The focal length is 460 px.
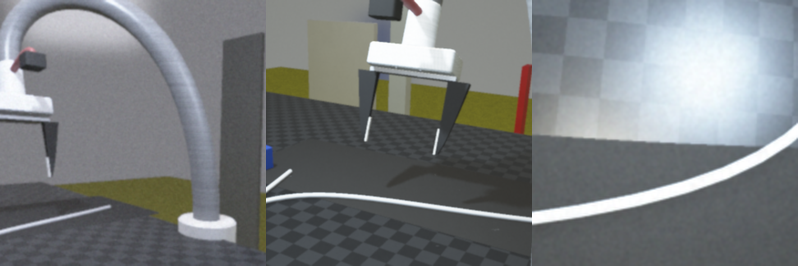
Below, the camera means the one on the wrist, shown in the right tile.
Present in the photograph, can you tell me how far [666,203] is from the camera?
244mm

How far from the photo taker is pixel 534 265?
0.232m

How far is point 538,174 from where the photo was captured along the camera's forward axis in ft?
0.771

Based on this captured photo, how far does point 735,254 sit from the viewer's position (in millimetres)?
248

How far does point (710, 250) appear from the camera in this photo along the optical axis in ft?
0.807
